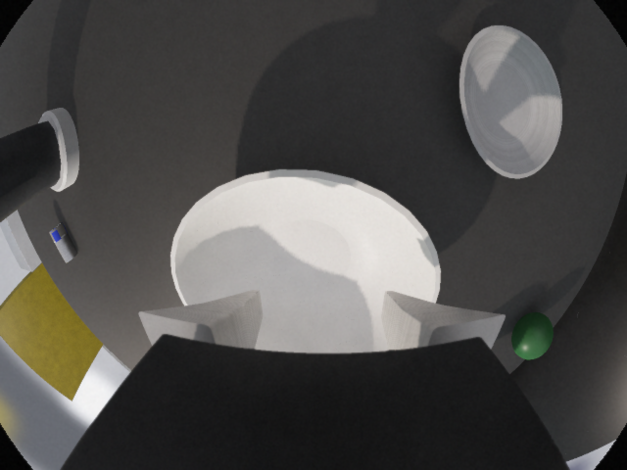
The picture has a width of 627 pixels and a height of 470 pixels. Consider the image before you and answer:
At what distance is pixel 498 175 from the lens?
4.89 inches

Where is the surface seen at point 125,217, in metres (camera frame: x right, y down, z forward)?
(-0.176, -0.016, 0.162)

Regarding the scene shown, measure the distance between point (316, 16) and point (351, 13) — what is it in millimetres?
19

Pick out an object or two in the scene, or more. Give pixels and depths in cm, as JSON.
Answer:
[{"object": "battery", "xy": [64, 243], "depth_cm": 16.9}, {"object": "ball", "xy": [532, 336], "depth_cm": 16.8}, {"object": "bowl", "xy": [306, 258], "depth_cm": 16.6}]

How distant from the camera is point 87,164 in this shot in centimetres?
13.3

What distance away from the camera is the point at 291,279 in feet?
0.584

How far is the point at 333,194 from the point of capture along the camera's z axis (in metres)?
0.123

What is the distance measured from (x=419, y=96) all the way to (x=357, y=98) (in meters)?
0.038

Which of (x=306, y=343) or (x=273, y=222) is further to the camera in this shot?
(x=306, y=343)

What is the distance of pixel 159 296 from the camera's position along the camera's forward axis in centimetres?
21.6

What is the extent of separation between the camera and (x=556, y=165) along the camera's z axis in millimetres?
109

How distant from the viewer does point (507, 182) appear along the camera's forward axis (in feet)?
0.412

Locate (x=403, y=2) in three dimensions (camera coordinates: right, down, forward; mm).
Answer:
(52, -134, 74)

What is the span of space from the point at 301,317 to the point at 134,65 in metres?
0.244

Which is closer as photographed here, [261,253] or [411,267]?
[411,267]

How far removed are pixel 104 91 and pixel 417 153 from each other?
244 millimetres

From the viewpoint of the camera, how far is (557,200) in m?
0.124

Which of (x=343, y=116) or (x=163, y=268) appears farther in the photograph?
(x=163, y=268)
